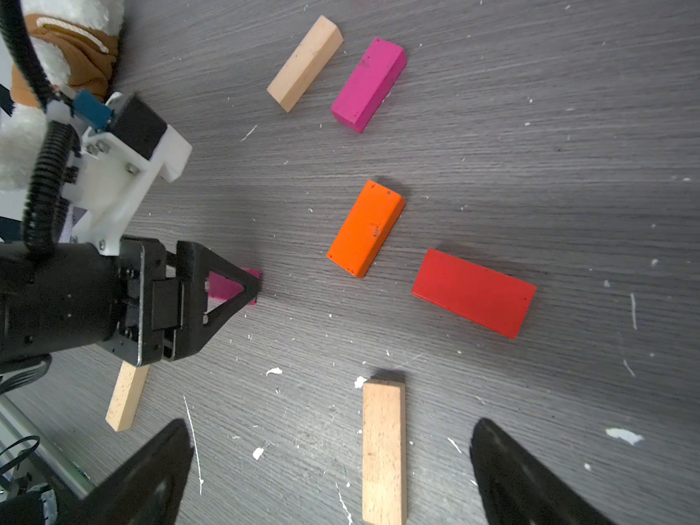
Q1. Could you estimate how far the red block at [474, 292] is from the fingertips of the gripper (millimeters)? No need to be exact.
A1. 113 mm

Q2. Could you estimate how far the orange block at [365, 226] is from the fingertips of the gripper (millimeters)? No need to be exact.
A2. 134 mm

Q3. Could you estimate how far the tan bar is from the fingertips of the gripper (millimeters)? No need to be exact.
A3. 102 mm

